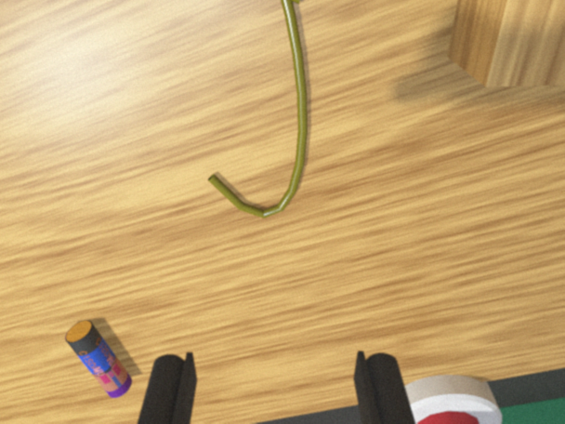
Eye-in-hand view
the cube lateral side relative to the gripper ... right
closer to fingertips, the point at (504,51) vs the point at (155,318) ... the point at (504,51)
tool tip to the battery along axis ... 0.127 meters
the cube offset from the gripper tips along pointing direction ... 0.089 meters
